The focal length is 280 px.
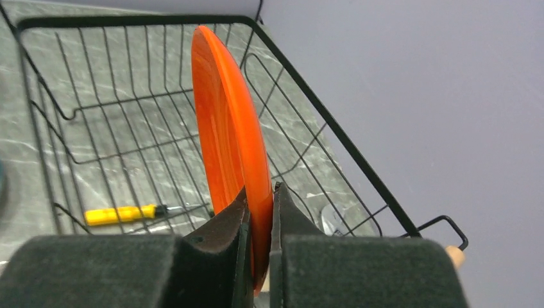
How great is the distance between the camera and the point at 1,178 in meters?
0.33

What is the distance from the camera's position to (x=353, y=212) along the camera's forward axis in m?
0.49

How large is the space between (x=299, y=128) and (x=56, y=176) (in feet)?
1.32

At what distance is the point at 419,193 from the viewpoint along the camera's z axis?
404 millimetres

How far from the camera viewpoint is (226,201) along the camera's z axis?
0.21m

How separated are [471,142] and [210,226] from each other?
0.36 m

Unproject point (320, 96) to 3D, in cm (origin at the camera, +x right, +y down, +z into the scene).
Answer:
(9.1, -11.8, 58.6)

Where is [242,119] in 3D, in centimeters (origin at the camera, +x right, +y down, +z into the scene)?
(-1.3, -1.2, 10.4)

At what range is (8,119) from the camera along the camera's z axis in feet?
1.29

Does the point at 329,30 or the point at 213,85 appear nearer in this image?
the point at 213,85

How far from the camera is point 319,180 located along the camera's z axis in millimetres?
506

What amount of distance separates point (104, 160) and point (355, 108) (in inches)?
16.31

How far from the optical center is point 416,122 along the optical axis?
39.8 centimetres

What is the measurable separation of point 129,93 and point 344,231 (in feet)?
1.43

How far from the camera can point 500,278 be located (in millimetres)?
322

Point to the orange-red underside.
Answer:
(224, 115)

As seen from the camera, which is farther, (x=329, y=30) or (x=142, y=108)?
(x=329, y=30)

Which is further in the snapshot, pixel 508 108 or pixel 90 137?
pixel 90 137
